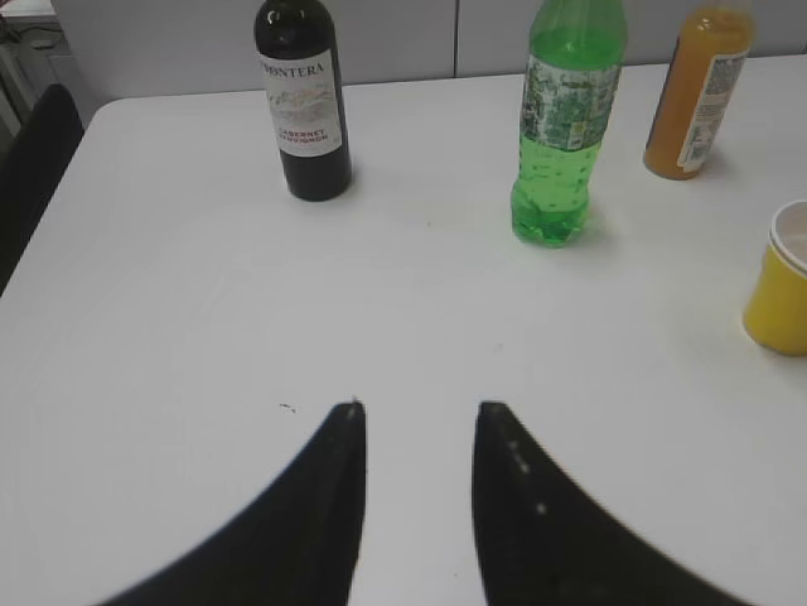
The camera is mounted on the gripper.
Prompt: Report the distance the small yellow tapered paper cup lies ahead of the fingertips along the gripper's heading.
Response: 10.7 in

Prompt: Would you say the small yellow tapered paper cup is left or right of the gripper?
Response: right

